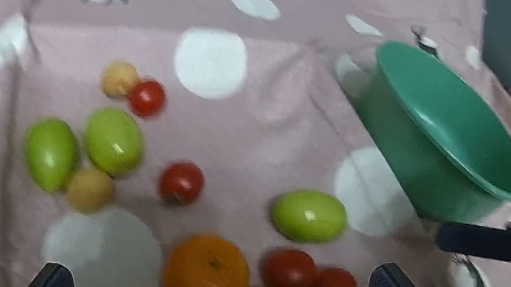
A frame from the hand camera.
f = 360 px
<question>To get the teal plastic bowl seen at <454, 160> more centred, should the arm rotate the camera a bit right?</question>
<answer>yes</answer>
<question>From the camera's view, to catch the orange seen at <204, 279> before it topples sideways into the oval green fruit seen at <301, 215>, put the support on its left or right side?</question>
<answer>right</answer>
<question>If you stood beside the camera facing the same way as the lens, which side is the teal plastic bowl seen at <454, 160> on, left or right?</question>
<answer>right</answer>
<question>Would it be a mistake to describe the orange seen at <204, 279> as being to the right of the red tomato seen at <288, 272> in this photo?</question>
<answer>yes</answer>
